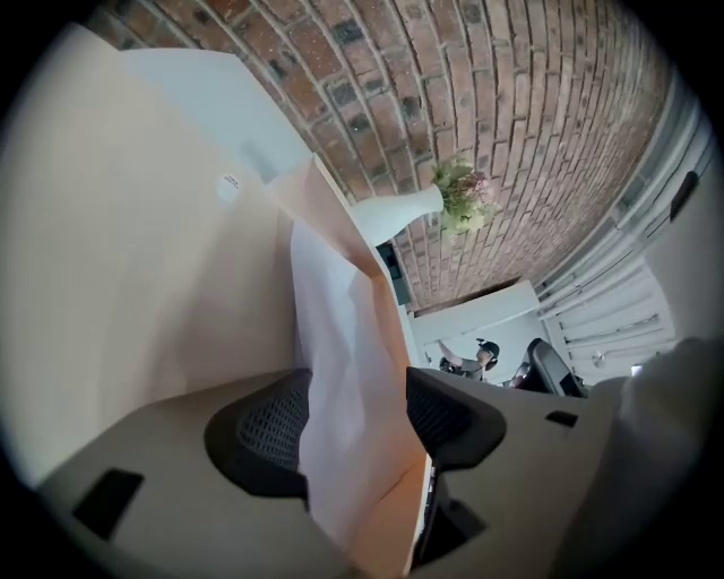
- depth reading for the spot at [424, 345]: 64.6 inches
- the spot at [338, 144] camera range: 11.9 inches
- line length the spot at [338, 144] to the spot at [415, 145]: 7.0 inches
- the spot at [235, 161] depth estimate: 4.2 inches
